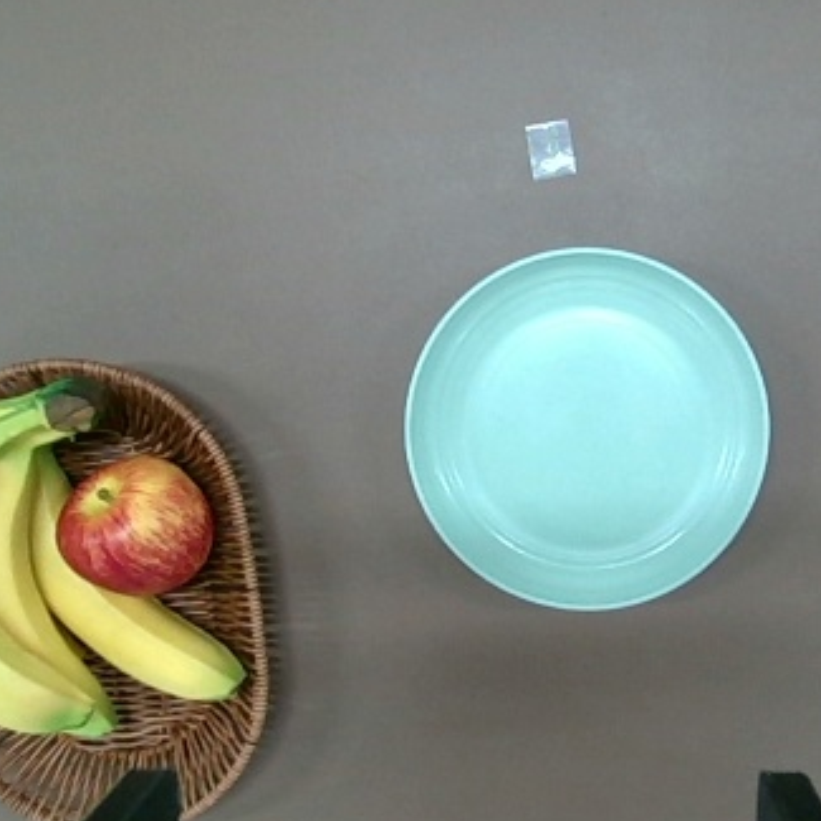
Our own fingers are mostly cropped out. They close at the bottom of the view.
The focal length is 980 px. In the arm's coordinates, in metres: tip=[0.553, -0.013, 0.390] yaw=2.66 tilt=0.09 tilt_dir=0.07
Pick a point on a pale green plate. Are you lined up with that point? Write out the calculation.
Pale green plate: at (589, 430)
Spot straight below the gripper: (567, 439)
Gap right in the image ≈ 0.013 m
Gap up in the image ≈ 0.005 m
Image right, in the arm's axes = (cos(yaw), sin(yaw)) = (cos(2.66), sin(2.66)) = (-0.886, 0.463)
Image up, in the arm's axes = (-sin(yaw), cos(yaw)) = (-0.463, -0.886)
Move = gap right * image right + gap up * image up = 0.013 * (-0.886, 0.463) + 0.005 * (-0.463, -0.886) = (-0.014, 0.002) m
Goal = tip + move = (0.553, -0.013) + (-0.014, 0.002) = (0.539, -0.011) m
Distance to move = sqrt((-0.014)^2 + 0.002^2) = 0.014 m
Lined up (within 0.02 m)? 0.014 < 0.02, so yes
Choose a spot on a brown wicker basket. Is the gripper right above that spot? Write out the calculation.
Brown wicker basket: at (210, 468)
Spot straight below the gripper: (567, 439)
Gap right in the image ≈ -0.196 m
Gap up in the image ≈ -0.010 m
Image right, in the arm's axes = (cos(yaw), sin(yaw)) = (cos(2.66), sin(2.66)) = (-0.886, 0.463)
Image up, in the arm's axes = (-sin(yaw), cos(yaw)) = (-0.463, -0.886)
Move = gap right * image right + gap up * image up = -0.196 * (-0.886, 0.463) + (-0.010) * (-0.463, -0.886) = (0.178, -0.082) m
Goal = tip + move = (0.553, -0.013) + (0.178, -0.082) = (0.731, -0.095) m
Distance to move = sqrt(0.178^2 + (-0.082)^2) = 0.196 m
Lined up (within 0.02 m)? 0.196 >= 0.02, so no
